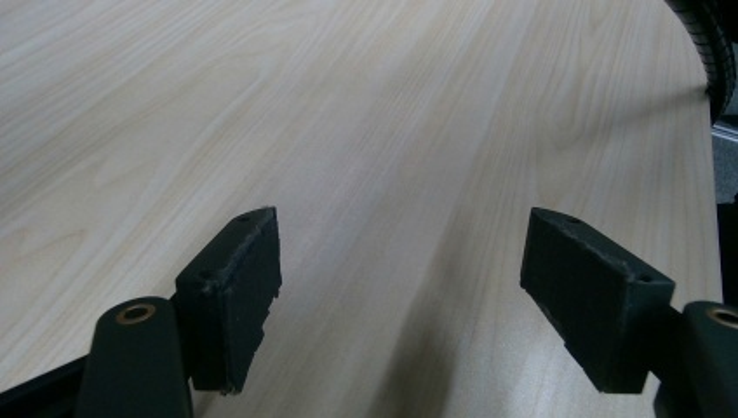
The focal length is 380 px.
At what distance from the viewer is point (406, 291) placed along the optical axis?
0.141 metres

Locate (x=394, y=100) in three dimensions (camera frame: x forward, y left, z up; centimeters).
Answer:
(19.8, -1.3, 5.7)

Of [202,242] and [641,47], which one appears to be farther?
[641,47]

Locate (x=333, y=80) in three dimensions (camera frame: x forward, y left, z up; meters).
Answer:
(0.204, 0.019, 0.069)

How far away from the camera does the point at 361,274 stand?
145mm

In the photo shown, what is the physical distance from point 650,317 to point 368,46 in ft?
0.658

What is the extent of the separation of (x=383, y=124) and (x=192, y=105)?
9.8 centimetres

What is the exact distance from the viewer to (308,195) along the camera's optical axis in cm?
16.4

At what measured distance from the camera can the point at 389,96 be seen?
0.654 ft

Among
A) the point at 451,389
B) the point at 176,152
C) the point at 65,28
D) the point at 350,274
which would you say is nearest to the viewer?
the point at 451,389

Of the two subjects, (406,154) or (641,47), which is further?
(641,47)

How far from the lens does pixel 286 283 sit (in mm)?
142

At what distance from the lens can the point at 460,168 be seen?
0.571 ft

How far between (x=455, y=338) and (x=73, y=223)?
0.515 feet

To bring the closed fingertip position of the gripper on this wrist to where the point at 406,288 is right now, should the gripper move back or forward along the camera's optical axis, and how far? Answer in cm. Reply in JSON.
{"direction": "forward", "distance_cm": 2.8}

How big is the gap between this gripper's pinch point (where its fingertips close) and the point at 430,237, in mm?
43

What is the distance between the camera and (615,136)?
0.614ft

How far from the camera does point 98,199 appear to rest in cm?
15.9

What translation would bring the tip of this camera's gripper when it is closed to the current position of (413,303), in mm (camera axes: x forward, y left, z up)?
(25, -7, -27)

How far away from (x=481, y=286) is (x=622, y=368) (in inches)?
2.90

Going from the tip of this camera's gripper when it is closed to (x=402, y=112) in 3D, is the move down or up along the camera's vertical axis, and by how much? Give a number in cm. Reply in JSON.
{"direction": "up", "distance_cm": 5.7}

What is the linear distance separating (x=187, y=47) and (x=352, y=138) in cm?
11.9

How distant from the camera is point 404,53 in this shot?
0.220 metres

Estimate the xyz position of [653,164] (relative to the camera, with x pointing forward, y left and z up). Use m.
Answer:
(0.178, -0.135, 0.021)

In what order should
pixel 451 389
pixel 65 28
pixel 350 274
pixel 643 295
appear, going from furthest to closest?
pixel 65 28
pixel 350 274
pixel 451 389
pixel 643 295

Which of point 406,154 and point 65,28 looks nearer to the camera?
point 406,154

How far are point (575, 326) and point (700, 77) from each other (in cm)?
22.1
